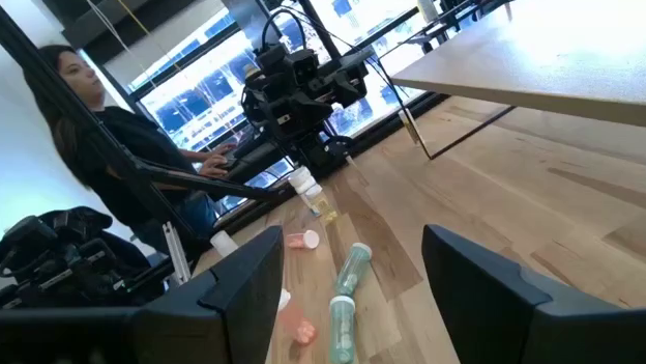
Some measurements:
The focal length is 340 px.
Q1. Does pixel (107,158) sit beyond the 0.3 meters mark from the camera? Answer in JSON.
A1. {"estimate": true}

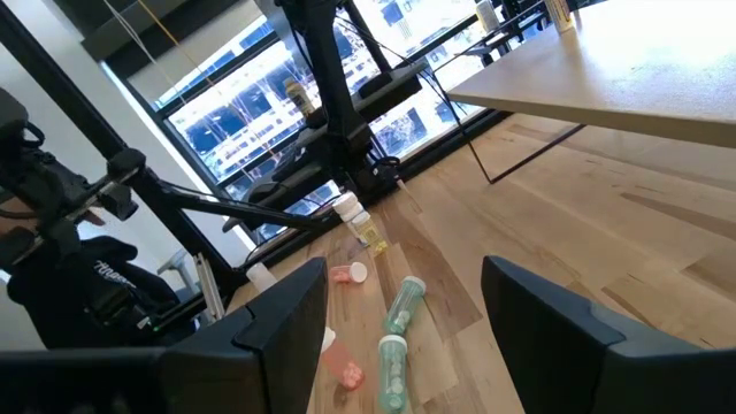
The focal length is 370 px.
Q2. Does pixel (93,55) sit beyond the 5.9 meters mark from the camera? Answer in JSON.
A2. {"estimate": false}

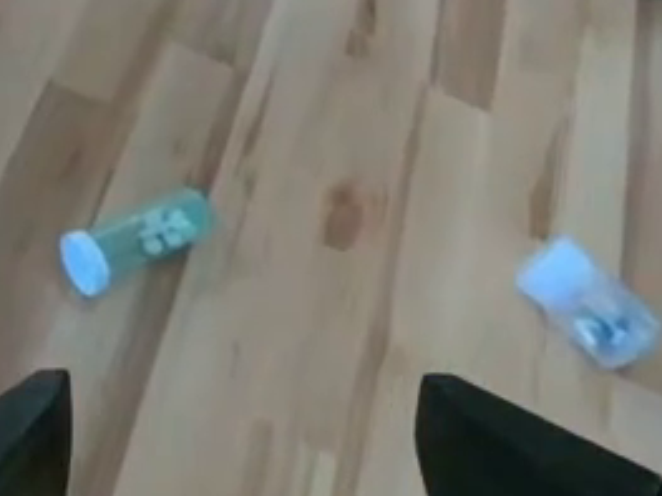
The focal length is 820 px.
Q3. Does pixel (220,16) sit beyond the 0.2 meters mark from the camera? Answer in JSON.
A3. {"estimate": true}

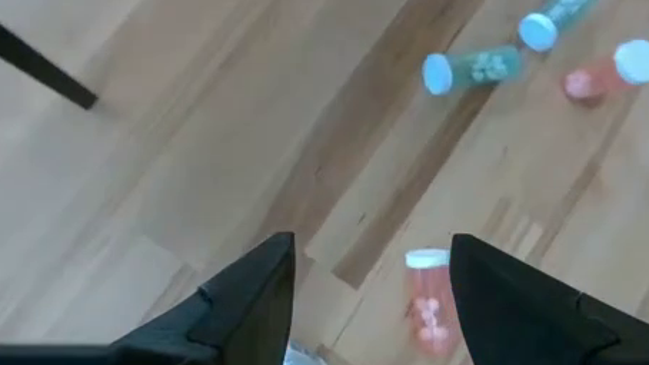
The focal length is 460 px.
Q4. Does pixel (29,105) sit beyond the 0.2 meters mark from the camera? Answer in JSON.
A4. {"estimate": true}

